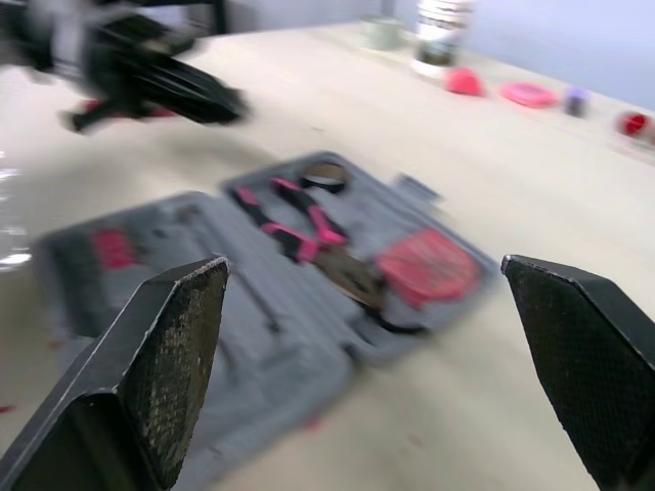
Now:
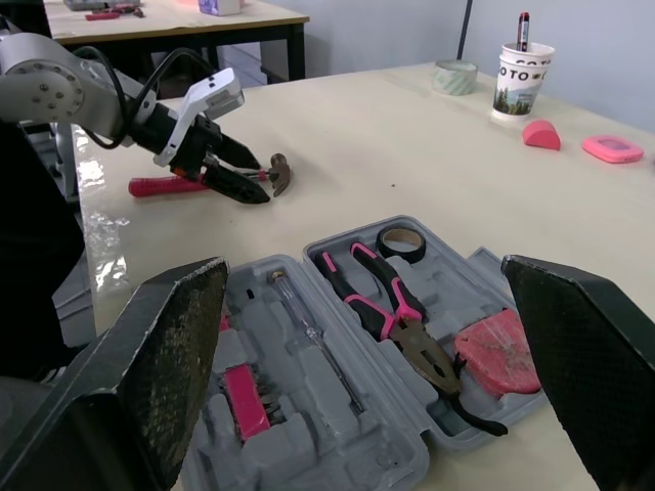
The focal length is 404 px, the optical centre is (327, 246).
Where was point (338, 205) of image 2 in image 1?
[258, 147]
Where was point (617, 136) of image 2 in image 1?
[532, 84]
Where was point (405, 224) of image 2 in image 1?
[329, 160]
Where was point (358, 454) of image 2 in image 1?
[277, 374]
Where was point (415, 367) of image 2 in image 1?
[336, 287]
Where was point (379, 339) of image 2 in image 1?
[299, 263]
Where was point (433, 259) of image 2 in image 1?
[357, 190]
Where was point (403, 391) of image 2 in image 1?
[323, 308]
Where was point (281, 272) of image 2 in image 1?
[192, 208]
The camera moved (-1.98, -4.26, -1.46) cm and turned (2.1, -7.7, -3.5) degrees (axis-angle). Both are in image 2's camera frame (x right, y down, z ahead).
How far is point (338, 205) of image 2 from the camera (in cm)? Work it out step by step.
In image 1: (258, 147)
Lens distortion: small
Corrected for the turn = (258, 147) rotated by (-2.1, 7.7, 3.5) degrees = (319, 161)
Shift in y = 161 − 205 = -44 px
Pixels from centre = 161 − 246 = -85 px
Depth = (focal length × move down − pixels from centre × move ahead) / shift = (404 × (-4.26) − (-85) × (-1.46)) / (-44) = (-1721.04 − 124.1) / (-44) = -1845.14 / (-44) = 41.9 cm
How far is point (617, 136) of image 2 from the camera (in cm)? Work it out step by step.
In image 1: (532, 84)
Lens distortion: small
Corrected for the turn = (532, 84) rotated by (-2.1, 7.7, 3.5) degrees = (612, 103)
Shift in y = 103 − 136 = -33 px
Pixels from centre = 103 − 246 = -143 px
Depth = (focal length × move down − pixels from centre × move ahead) / shift = (404 × (-4.26) − (-143) × (-1.46)) / (-33) = (-1721.04 − 208.78) / (-33) = -1929.82 / (-33) = 58.5 cm
